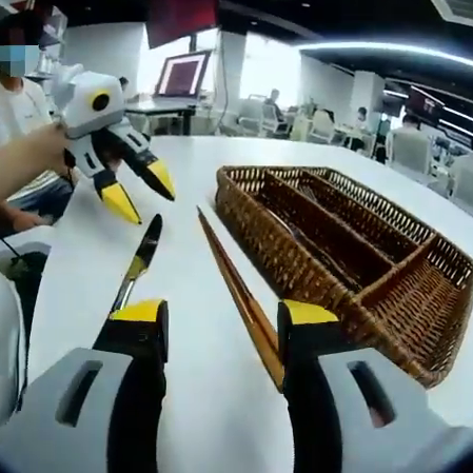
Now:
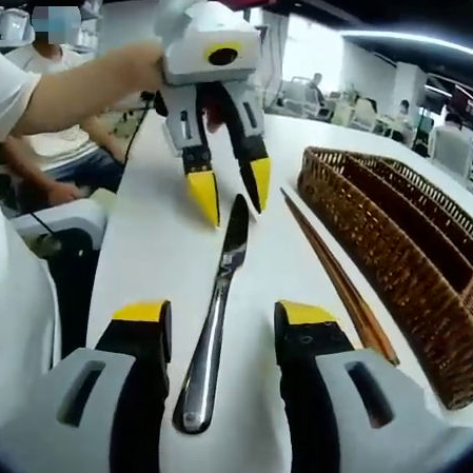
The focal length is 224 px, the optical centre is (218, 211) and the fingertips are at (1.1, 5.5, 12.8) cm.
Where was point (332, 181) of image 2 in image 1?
[235, 195]
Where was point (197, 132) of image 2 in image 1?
[99, 162]
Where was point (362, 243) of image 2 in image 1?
[262, 248]
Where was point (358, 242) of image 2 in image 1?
[259, 248]
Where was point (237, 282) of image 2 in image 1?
[140, 285]
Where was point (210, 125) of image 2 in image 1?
[112, 161]
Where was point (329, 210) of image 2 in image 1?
[237, 221]
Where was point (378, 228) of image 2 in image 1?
[272, 232]
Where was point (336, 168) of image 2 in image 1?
[256, 183]
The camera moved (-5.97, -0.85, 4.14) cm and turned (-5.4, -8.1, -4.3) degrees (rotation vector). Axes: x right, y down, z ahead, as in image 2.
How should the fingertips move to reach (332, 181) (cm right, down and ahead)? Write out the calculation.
Same point in image 1: (235, 195)
Lens distortion: too large to triangulate
Depth by eye ≈ 21.0 cm
Right of the camera ≈ 11.8 cm
Down from the camera ≈ -3.0 cm
Offset = (right, down, depth) − fingertips = (11.8, -3.0, 21.0) − (1.1, 5.5, 12.8) = (10.7, -8.5, 8.2) cm
Would the fingertips close on that exact spot? no
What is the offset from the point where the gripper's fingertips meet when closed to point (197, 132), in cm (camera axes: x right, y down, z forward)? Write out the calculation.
Same point in image 1: (99, 162)
Lens distortion: too large to triangulate
Depth by eye ≈ 17.8 cm
Right of the camera ≈ -1.7 cm
Down from the camera ≈ -6.6 cm
Offset = (right, down, depth) − fingertips = (-1.7, -6.6, 17.8) − (1.1, 5.5, 12.8) = (-2.8, -12.1, 5.0) cm
Would the fingertips close on that exact spot? no
